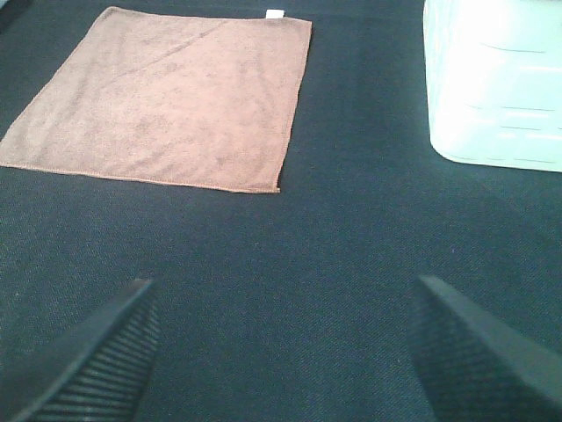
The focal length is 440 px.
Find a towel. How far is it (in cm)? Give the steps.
Pixel: (167, 100)
Edges: (48, 82), (295, 108)
Size in the image = √((295 - 48)² + (108 - 82)²) = 248 px
Physical size ≈ 31.8 cm
Depth = focal length × physical size / size in the image = 440 × 31.8 / 248 = 56.4 cm
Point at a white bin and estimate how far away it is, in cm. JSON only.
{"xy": [494, 50], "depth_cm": 36.1}
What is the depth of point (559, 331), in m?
0.35
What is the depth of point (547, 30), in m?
0.34
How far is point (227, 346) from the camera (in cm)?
34.9
